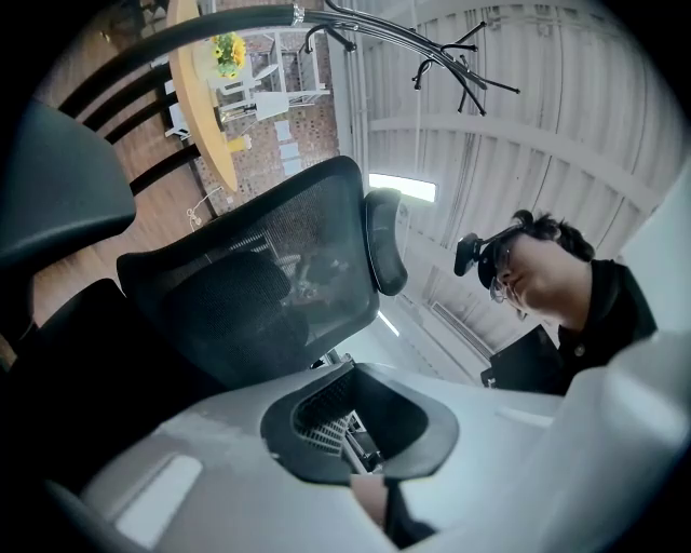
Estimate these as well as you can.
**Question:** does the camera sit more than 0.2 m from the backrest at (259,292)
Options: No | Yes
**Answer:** Yes

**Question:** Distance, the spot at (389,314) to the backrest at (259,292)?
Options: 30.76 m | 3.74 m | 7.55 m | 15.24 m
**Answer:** 3.74 m

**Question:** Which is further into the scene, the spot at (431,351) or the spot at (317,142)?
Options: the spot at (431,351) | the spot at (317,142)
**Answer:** the spot at (431,351)

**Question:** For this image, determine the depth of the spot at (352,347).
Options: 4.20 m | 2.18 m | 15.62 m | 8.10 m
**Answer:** 4.20 m

